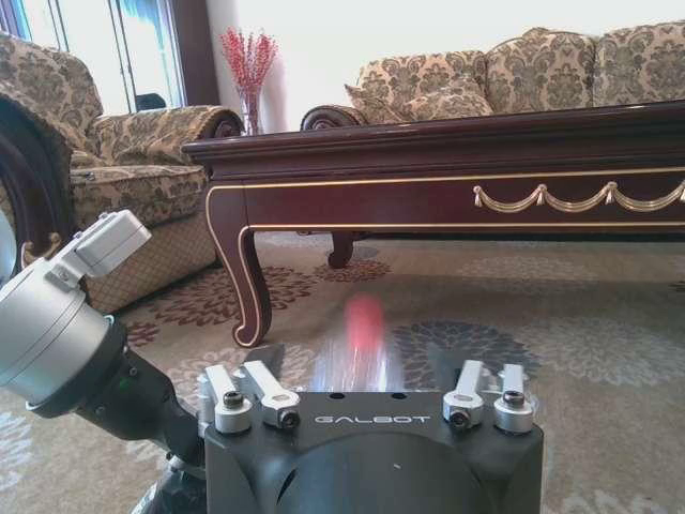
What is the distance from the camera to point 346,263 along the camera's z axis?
1.71 meters

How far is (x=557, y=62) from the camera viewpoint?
2.19 metres

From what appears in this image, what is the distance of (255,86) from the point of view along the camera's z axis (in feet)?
9.51

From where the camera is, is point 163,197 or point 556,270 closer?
point 163,197

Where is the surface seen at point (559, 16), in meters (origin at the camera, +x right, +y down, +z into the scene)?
(1.266, -1.389, 2.369)

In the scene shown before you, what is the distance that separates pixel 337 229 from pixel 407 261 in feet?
2.81

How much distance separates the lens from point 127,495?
621 mm

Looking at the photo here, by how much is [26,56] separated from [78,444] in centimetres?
157.7

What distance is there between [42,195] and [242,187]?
515 millimetres

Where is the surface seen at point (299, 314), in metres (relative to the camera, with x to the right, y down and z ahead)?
(-0.114, 0.162, 1.255)

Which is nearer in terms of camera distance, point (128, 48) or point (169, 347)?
point (169, 347)

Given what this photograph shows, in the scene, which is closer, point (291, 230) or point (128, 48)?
point (291, 230)

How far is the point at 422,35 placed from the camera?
8.597ft

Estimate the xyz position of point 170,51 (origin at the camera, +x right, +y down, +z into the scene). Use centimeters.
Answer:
(-109.2, -136.6, 273.2)

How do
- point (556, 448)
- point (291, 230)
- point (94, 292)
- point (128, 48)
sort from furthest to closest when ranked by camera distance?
point (128, 48), point (94, 292), point (291, 230), point (556, 448)

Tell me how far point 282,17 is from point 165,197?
2109mm

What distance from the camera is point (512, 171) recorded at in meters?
0.76

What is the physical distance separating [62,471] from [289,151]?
0.69 metres

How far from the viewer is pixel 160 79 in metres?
2.90

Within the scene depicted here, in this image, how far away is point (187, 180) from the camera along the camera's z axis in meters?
1.44

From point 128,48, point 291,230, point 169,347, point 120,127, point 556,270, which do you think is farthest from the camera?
point 128,48

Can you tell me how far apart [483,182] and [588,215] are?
0.19 m

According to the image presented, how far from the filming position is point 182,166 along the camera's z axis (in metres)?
1.48
